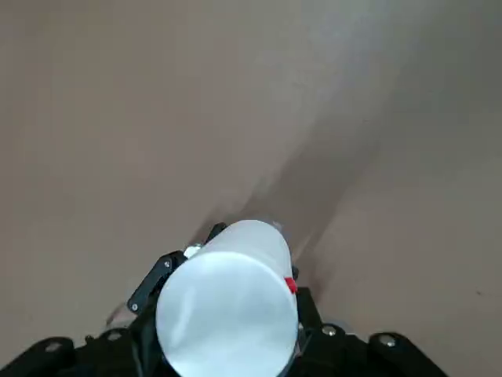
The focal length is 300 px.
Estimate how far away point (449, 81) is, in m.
0.271
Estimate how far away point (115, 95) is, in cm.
31.9
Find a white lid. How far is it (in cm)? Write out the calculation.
Location: (227, 314)
Edge pixels: (156, 314), (296, 314)
Size in pixels = 296 − 156 = 140 px
Physical size ≈ 5.4 cm
Depth = focal length × physical size / size in pixels = 300 × 5.4 / 140 = 11.6 cm
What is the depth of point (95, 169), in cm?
32.6
